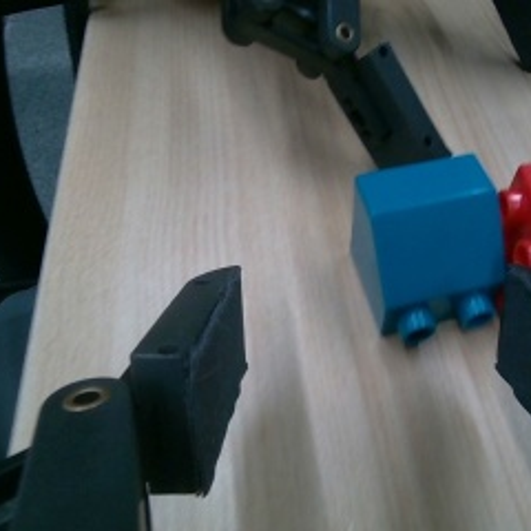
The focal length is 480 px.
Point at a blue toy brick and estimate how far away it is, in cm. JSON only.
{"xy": [428, 251], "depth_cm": 11.4}
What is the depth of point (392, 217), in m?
0.111
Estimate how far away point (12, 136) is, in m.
0.311
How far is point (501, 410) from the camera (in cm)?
11.7
